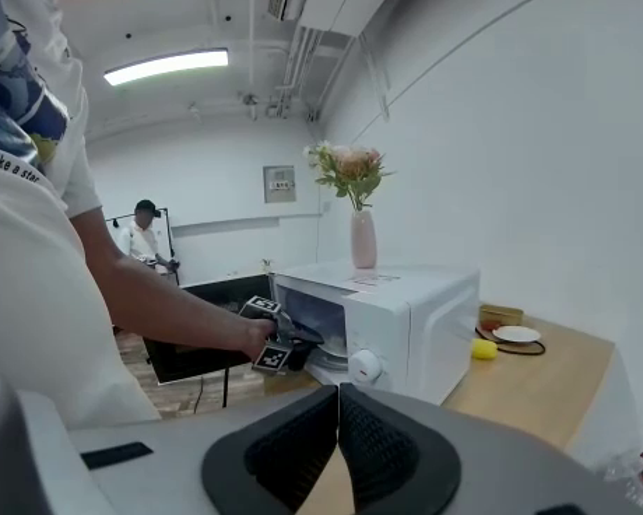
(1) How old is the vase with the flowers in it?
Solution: Can't tell from the photo.
(2) am i right that the microwave located at 408,314 is further from camera than the surface at 271,156
Reply YES or NO.
Solution: NO.
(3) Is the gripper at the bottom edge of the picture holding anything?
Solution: No, its black jaws look empty.
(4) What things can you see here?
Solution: A microwave, a vase of flowers, two people, a wooden counter, a white dish, a yellow object, a ceiling light and a gripper.
(5) From where the camera is, is the surface at 442,136 the more distant one compared to the surface at 338,254? Reply YES or NO.
Solution: NO.
